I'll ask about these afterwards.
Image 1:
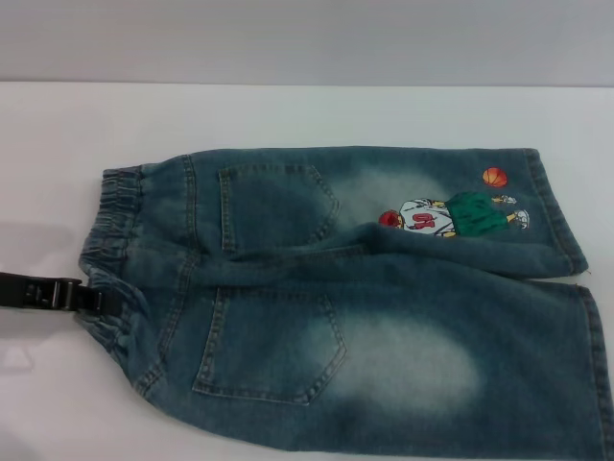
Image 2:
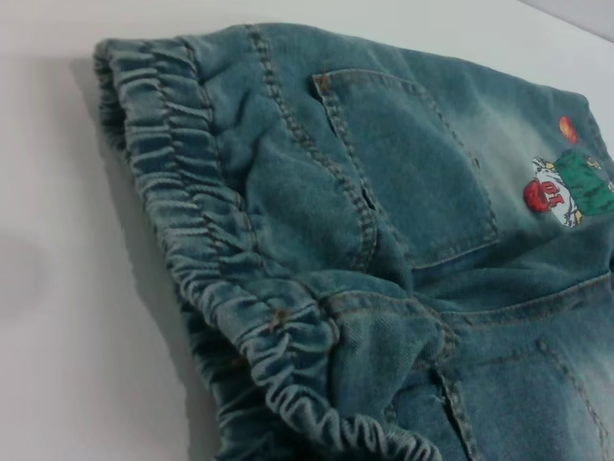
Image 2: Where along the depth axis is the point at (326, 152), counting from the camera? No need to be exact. 29 cm, roughly.
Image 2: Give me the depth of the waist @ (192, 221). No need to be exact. Depth: 23 cm.
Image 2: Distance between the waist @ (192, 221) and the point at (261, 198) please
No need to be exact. My estimate is 3 cm.
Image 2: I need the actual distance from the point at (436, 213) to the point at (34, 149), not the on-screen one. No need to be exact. Close to 22 cm.
